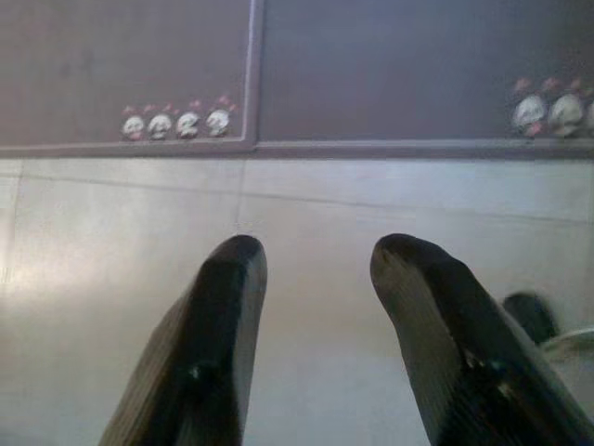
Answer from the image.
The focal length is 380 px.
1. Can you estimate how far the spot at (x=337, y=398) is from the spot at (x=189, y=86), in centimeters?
61.9 cm
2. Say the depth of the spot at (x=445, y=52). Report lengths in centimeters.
59.7 cm
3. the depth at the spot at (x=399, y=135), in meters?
0.613 m
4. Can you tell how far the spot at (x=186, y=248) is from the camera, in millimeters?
711 mm
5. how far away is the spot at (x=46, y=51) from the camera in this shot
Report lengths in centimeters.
85.0 cm
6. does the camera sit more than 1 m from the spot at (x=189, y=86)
no
